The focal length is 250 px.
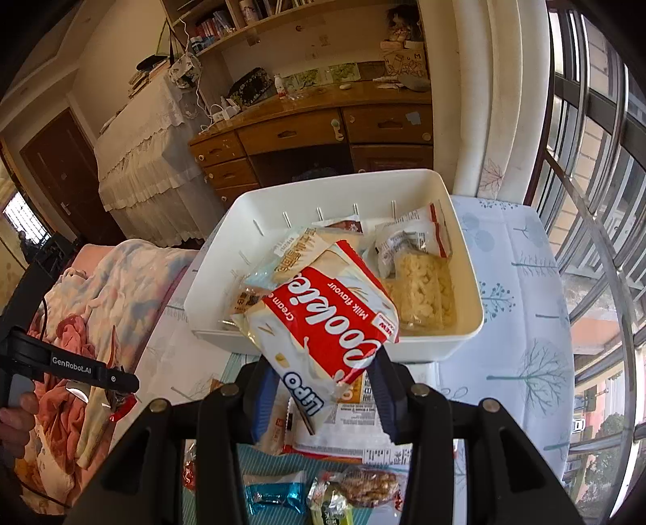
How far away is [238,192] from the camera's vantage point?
4.124 feet

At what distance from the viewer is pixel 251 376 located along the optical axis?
82 millimetres

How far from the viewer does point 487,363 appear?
22.3cm

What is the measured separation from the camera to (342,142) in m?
0.851

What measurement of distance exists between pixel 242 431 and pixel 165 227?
1912 mm

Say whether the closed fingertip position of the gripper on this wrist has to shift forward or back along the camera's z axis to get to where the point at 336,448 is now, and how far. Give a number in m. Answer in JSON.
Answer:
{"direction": "forward", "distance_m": 0.053}

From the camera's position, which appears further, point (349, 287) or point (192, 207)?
point (192, 207)

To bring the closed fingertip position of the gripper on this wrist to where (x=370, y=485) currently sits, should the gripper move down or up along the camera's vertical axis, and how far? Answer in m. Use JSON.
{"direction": "down", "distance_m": 0.151}

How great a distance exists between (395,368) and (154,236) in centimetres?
214.5

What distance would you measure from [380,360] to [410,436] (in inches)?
1.32

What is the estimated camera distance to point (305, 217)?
0.409 m

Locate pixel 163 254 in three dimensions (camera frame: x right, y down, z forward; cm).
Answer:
(-55.7, -8.4, 72.7)

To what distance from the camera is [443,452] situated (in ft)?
0.148

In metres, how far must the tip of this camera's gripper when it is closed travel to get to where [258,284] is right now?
0.178

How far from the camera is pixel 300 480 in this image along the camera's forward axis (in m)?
0.187

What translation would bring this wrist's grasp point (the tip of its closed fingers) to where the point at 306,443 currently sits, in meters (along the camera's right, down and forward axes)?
(-0.017, 0.116, 0.062)

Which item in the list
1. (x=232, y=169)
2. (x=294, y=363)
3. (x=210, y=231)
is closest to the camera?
(x=294, y=363)

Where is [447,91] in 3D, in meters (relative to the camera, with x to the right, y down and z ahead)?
(0.198, -0.299, 0.273)

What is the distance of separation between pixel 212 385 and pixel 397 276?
0.902ft

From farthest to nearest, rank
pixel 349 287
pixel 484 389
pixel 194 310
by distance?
pixel 194 310
pixel 484 389
pixel 349 287

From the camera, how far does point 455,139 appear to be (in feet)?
1.090

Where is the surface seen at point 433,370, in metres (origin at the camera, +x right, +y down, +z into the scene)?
(0.115, 0.097, 0.228)

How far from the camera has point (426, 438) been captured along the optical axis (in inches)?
2.01

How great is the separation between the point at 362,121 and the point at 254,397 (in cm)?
92.0

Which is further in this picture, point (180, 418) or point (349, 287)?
point (349, 287)

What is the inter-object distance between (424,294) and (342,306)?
0.171m
